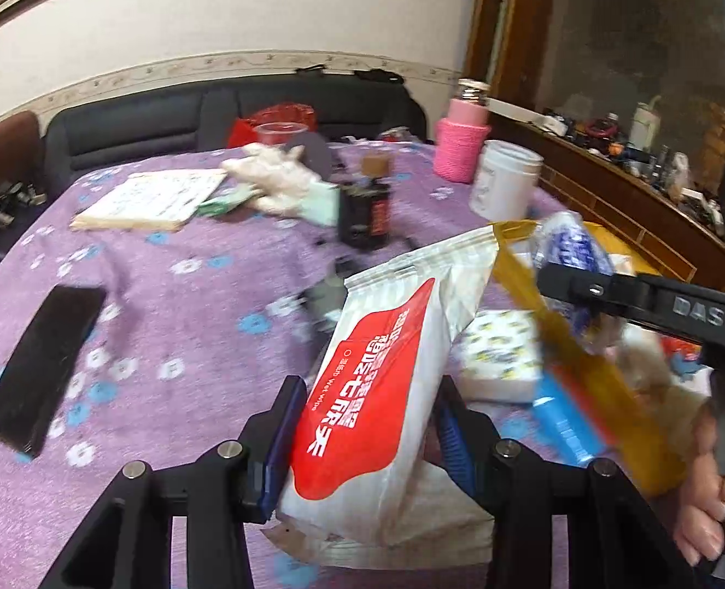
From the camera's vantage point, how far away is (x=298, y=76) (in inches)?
50.92

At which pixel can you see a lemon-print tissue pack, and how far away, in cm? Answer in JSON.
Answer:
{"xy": [502, 360], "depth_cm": 20.6}

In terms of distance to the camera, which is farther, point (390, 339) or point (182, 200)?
point (182, 200)

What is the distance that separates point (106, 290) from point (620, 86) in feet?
5.034

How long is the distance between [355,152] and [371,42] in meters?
1.287

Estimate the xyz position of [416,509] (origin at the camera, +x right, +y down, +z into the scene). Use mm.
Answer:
(13, 53, 70)

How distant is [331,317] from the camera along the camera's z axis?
0.188 metres

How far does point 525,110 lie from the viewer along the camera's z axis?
1111mm

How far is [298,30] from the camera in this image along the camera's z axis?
4.029 ft

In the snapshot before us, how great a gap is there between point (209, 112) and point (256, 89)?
229 millimetres

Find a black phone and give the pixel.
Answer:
(45, 353)

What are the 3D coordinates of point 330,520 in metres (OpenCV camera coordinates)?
(-0.008, 0.055, 0.068)

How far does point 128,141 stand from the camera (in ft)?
3.476

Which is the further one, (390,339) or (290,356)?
(290,356)

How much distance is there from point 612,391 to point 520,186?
1.011ft

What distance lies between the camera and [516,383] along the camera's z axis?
0.192 metres

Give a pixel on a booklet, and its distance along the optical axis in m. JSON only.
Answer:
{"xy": [152, 199], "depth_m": 0.389}

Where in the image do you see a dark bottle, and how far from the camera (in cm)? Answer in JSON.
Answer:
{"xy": [365, 213], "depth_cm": 31.6}

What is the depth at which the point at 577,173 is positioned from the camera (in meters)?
0.909

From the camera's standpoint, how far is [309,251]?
0.315 m

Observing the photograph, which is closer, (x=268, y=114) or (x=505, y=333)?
(x=505, y=333)
